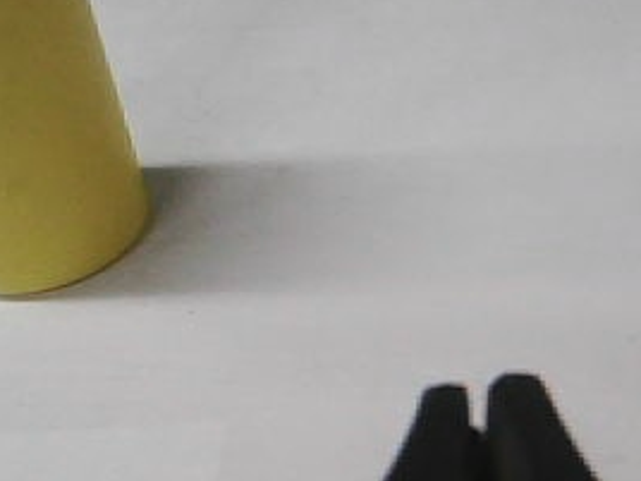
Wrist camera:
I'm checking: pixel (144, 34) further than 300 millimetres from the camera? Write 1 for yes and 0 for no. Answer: 1
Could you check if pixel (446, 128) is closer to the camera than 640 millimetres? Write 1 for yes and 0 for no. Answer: 1
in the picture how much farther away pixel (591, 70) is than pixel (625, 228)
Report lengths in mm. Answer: About 69 millimetres
